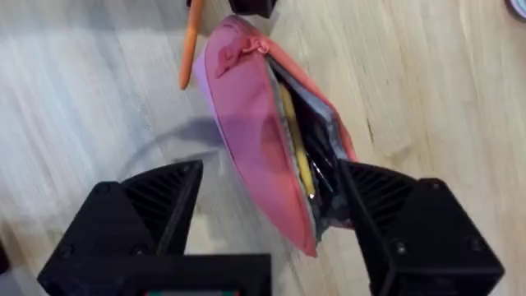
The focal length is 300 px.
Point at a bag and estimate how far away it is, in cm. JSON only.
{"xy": [283, 132], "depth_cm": 25.1}
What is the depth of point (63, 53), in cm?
29.6
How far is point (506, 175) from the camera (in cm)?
37.2
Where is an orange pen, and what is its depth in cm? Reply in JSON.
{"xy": [185, 77], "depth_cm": 30.8}
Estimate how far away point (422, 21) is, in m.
0.338
